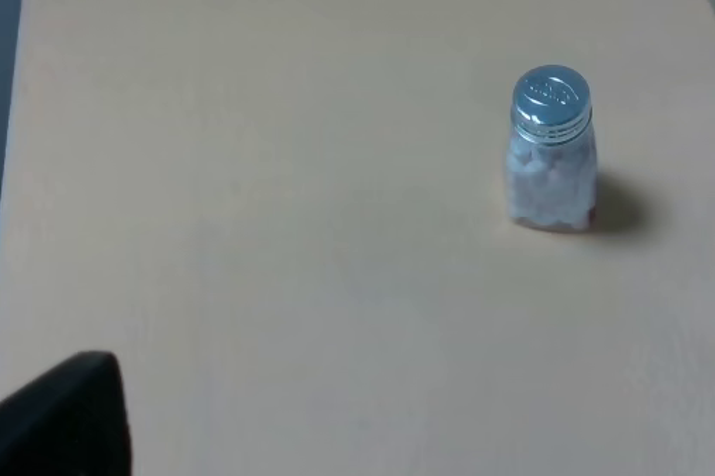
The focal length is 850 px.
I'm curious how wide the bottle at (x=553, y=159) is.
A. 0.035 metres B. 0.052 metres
A.

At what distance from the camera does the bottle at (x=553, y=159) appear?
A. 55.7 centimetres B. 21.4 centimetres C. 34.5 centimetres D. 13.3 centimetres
C.

